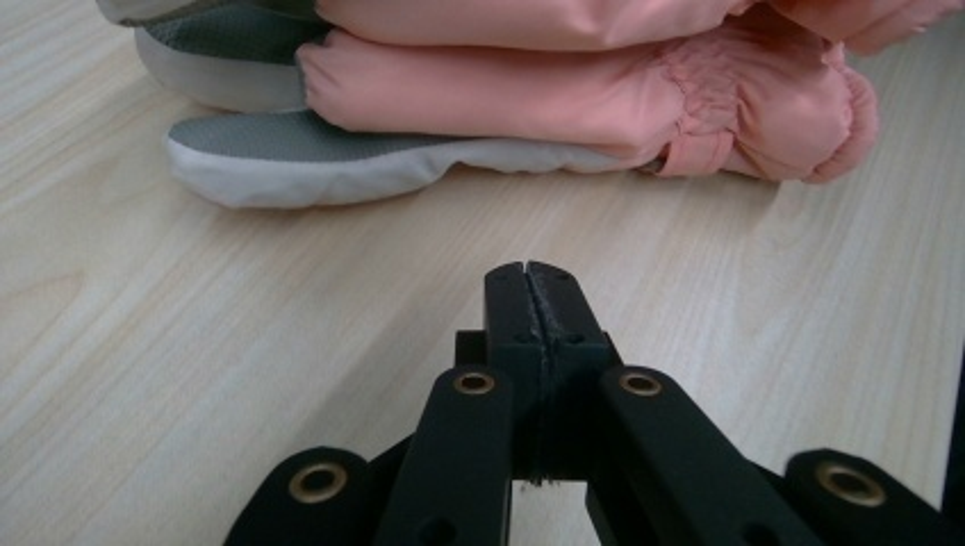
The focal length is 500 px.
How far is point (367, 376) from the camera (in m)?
0.134
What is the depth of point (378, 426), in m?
0.129
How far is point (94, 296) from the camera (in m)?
0.131
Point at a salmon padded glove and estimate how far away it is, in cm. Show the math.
Location: (738, 98)
Edges: (305, 70), (873, 97)
Span in the image = sqrt((873 - 305)**2 + (97 - 70)**2) = 569 px
Real span ~ 16.5 cm
Depth = focal length * real span / span in the image = 500 * 16.5 / 569 = 14.5 cm
